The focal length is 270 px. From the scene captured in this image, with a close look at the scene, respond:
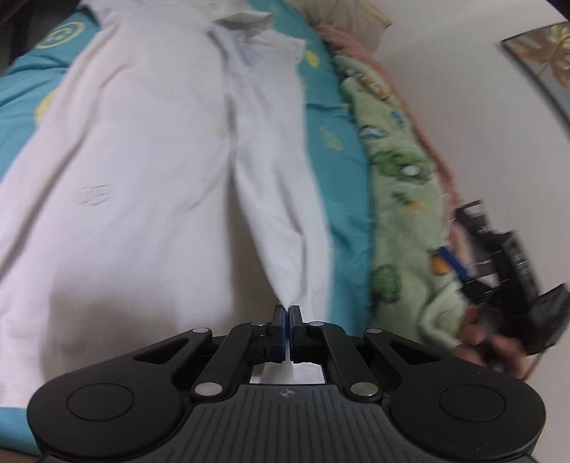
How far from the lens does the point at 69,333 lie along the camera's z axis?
0.428 ft

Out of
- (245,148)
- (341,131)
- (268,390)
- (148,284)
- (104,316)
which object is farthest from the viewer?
(341,131)

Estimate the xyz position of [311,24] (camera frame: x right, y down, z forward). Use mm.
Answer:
(90, -854, 744)

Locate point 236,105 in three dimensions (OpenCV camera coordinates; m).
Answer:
(-0.065, -0.179, 0.295)

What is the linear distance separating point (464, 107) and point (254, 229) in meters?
1.046

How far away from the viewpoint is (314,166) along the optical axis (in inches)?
17.65

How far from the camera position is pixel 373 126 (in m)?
0.650

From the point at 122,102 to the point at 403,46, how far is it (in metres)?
1.457

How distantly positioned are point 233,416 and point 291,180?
282 millimetres

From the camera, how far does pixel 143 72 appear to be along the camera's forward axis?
0.693ft

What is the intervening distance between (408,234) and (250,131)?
350 mm

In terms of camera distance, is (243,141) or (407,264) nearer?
(243,141)

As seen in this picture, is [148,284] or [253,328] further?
[148,284]

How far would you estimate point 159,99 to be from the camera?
220mm

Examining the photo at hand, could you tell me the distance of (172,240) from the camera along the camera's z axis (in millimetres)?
205

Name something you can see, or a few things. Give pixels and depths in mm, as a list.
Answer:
- white shirt (149, 171): 202 mm

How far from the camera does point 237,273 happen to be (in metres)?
0.241

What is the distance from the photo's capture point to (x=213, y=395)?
5.7cm
